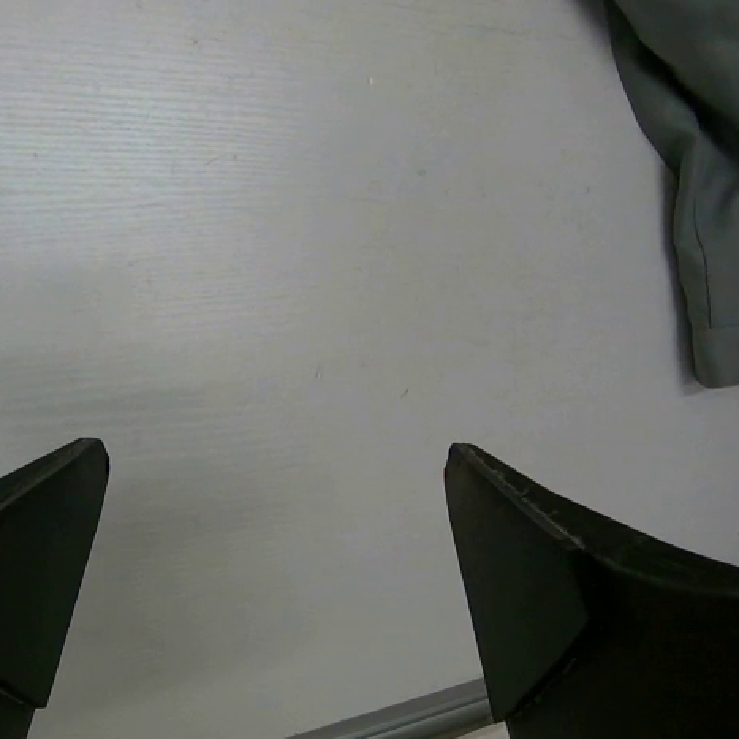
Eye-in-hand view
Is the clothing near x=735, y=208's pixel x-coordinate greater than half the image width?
yes
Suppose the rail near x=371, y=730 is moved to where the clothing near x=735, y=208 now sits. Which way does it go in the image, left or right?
right
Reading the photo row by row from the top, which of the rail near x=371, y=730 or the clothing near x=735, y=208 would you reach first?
the clothing
